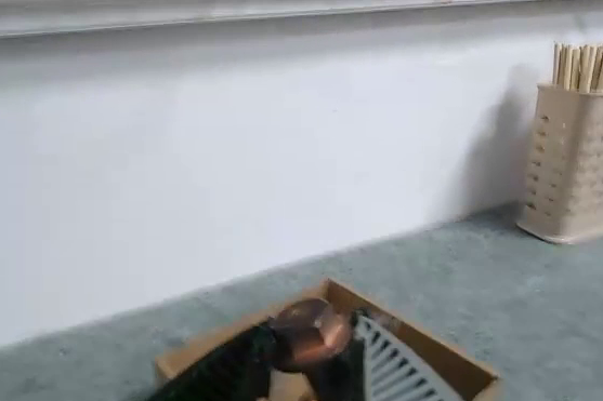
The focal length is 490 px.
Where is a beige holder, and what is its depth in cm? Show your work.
Location: (594, 139)
Endpoints: (582, 92), (582, 240)
Apparent span = 240 - 92 = 148 px
True span ~ 16.5 cm
Depth = focal length * true span / apparent span = 490 * 16.5 / 148 = 54.6 cm
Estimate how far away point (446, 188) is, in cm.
60.0
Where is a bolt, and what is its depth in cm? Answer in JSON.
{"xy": [304, 336], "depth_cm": 11.1}
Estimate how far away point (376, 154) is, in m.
0.528
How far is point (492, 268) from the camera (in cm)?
50.2
